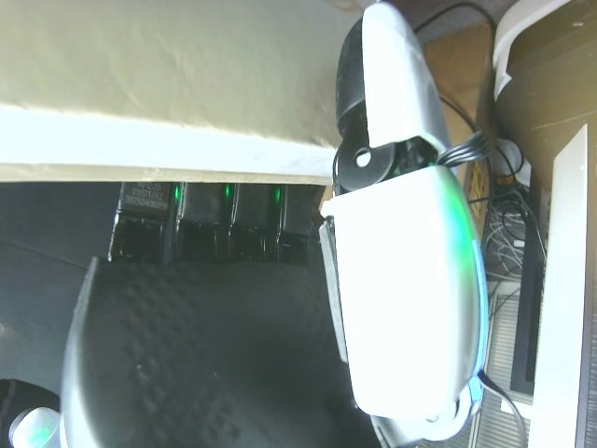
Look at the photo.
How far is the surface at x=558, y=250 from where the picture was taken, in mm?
about 499 millimeters
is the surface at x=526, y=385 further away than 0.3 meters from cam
yep
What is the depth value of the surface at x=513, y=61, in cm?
about 47.2 centimeters
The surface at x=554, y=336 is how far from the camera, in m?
about 0.460 meters
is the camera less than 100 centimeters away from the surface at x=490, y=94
yep
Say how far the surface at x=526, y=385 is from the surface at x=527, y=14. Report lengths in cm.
about 73.5 centimeters
